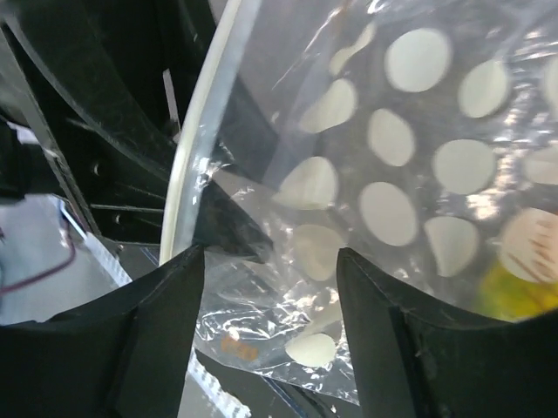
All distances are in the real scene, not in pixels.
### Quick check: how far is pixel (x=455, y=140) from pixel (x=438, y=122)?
About 1.3 cm

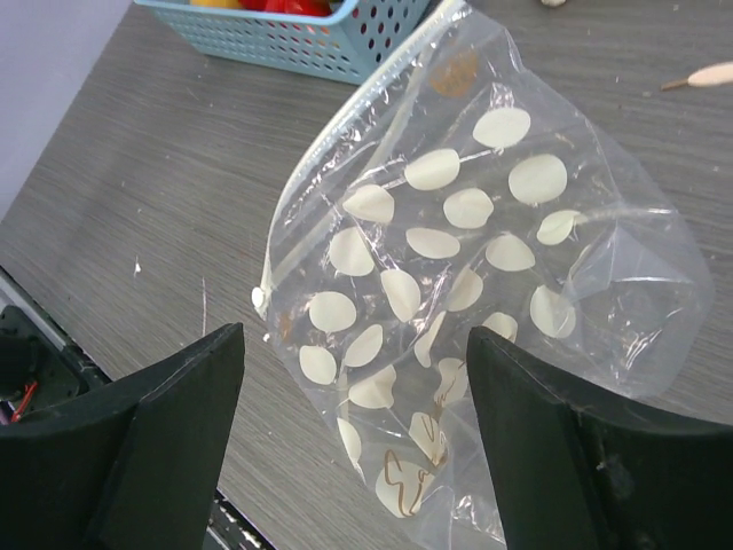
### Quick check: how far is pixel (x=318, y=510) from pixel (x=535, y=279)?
About 20.1 cm

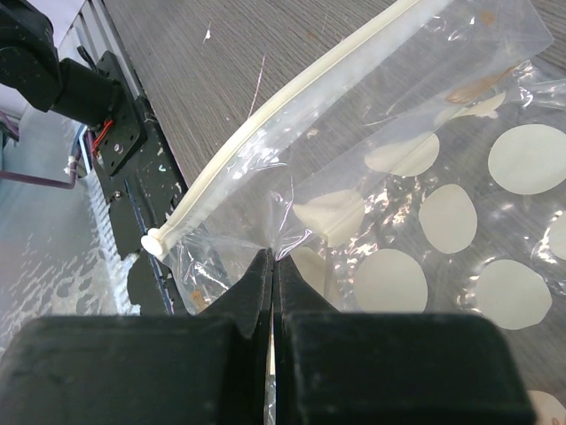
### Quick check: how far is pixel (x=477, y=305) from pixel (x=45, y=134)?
About 64.7 cm

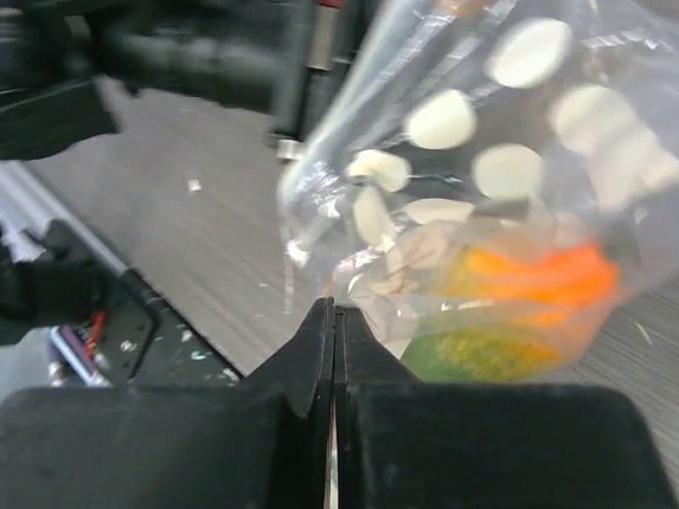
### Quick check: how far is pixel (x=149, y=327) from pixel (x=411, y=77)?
About 31.2 cm

